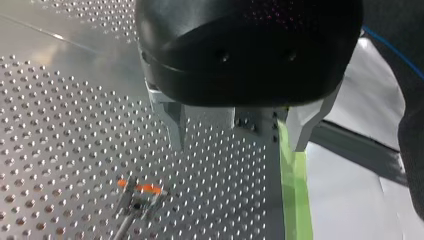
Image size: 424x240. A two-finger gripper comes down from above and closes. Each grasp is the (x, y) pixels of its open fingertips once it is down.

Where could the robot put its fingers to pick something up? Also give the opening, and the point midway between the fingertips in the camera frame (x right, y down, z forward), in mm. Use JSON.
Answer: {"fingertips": [[98, 193], [179, 209]], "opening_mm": 67, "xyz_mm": [-62, 59, 250]}

